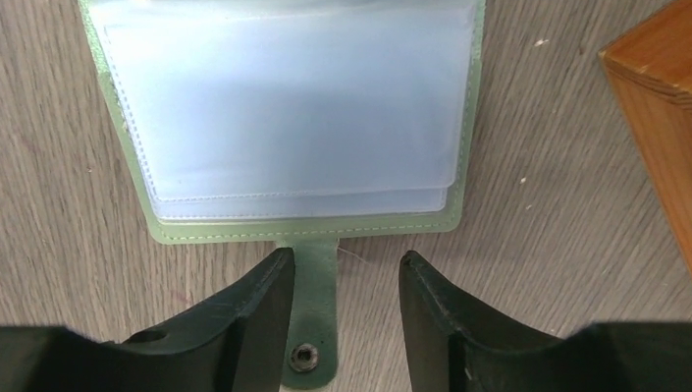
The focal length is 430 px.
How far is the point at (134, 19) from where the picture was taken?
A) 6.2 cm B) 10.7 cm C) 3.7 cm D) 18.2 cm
B
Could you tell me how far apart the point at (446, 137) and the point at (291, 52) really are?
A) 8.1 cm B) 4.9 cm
B
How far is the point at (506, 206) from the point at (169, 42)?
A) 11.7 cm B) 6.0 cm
A
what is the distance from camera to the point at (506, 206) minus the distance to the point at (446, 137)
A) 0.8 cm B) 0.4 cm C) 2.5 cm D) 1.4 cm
C
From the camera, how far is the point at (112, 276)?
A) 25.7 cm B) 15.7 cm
B
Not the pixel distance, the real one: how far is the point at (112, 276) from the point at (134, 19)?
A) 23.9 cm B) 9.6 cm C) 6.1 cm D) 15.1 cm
B
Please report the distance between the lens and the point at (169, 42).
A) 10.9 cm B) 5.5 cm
A
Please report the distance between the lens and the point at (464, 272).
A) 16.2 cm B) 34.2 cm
A
